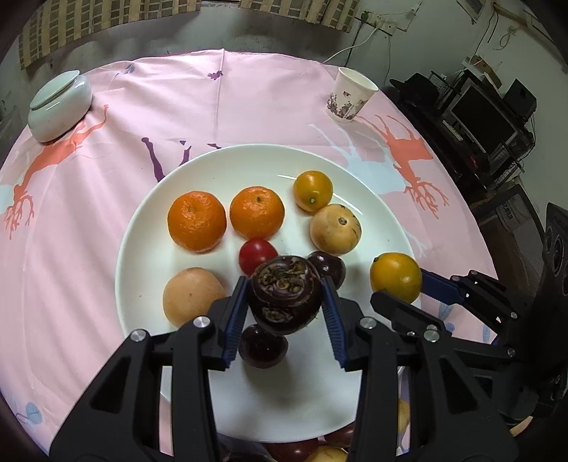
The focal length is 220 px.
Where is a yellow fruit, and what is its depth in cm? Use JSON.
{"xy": [312, 190], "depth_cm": 19.0}
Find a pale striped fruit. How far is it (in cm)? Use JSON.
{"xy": [336, 229], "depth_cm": 17.7}
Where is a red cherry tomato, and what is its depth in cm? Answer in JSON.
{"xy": [257, 253], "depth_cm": 15.5}
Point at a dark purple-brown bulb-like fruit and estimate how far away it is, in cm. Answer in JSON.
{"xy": [284, 306], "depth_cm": 10.0}
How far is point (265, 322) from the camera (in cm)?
10.3
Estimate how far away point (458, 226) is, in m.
0.275
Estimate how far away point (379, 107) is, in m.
0.399
